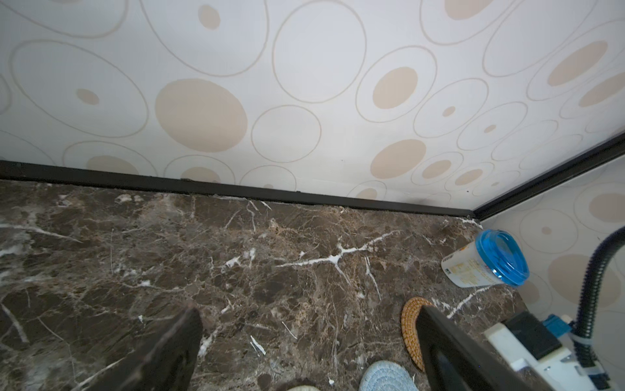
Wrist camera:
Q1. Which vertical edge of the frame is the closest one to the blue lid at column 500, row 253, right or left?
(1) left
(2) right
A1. (2) right

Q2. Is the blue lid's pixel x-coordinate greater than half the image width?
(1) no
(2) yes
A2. (2) yes

